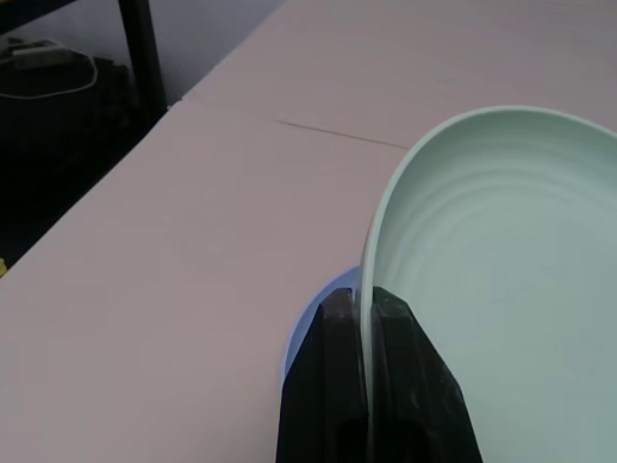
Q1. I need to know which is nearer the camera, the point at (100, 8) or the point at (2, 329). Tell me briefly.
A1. The point at (2, 329), by the look of it.

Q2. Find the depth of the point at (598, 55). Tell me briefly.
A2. It's about 0.611 metres away.

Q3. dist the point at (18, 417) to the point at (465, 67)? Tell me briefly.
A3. Just about 0.562 metres.

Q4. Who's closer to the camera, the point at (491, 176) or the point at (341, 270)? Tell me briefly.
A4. The point at (491, 176) sits closer.

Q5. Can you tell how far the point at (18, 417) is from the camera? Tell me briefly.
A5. 0.242 metres or so.

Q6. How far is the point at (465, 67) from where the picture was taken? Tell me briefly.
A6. Somewhere near 0.572 metres.

